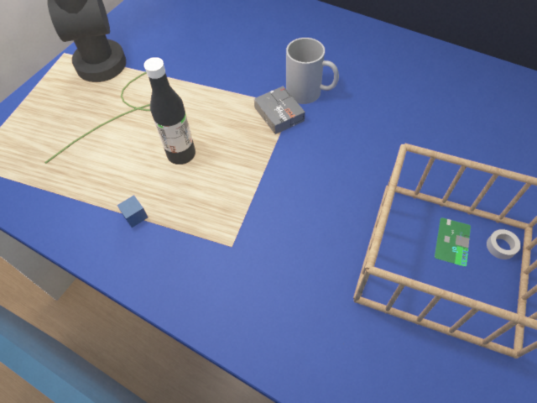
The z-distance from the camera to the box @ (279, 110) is 93.1 centimeters.
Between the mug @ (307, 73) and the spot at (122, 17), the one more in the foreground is the mug @ (307, 73).
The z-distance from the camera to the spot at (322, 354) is 69.8 centimeters.
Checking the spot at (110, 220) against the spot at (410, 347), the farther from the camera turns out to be the spot at (110, 220).
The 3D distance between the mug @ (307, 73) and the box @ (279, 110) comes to 9.3 centimeters.
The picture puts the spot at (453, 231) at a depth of 80.5 centimeters.
